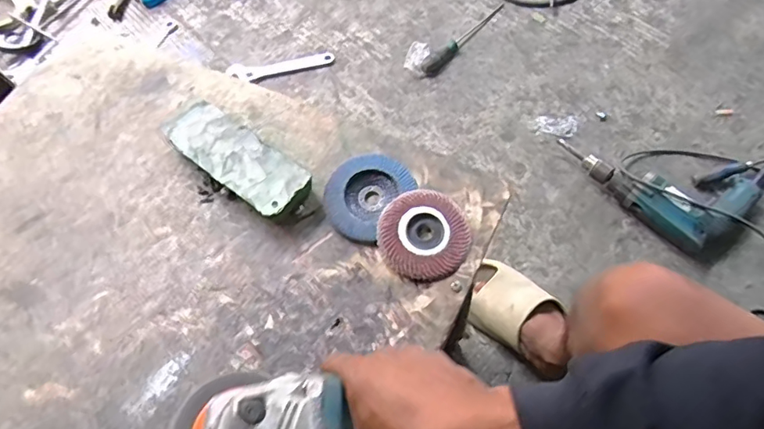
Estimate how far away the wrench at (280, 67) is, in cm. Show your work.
Edge pixels: (226, 74), (335, 60)
Physical size parallel to the image plane ≈ 25.1 cm
Apparent size = √((335 − 226)² + (74 − 60)²) = 110 px
Focal length ≈ 500 px
Depth = focal length × physical size ÷ apparent size = 500 × 25.1 ÷ 110 = 114.1 cm
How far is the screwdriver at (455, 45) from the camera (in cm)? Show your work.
Edge pixels: (426, 77), (500, 4)
Physical size parallel to the image plane ≈ 24.0 cm
Apparent size = √((500 − 426)² + (77 − 4)²) = 104 px
Depth = focal length × physical size ÷ apparent size = 500 × 24.0 ÷ 104 = 115.4 cm
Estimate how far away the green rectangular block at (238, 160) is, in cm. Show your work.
Edge pixels: (177, 114), (300, 204)
Physical size parallel to the image plane ≈ 15.9 cm
Apparent size = √((300 − 177)² + (204 − 114)²) = 152 px
Depth = focal length × physical size ÷ apparent size = 500 × 15.9 ÷ 152 = 52.3 cm
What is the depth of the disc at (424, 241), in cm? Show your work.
Edge pixels: (376, 235), (472, 235)
Physical size parallel to the image plane ≈ 9.4 cm
Apparent size = 472 − 376 = 96 px
Depth = focal length × physical size ÷ apparent size = 500 × 9.4 ÷ 96 = 49.0 cm
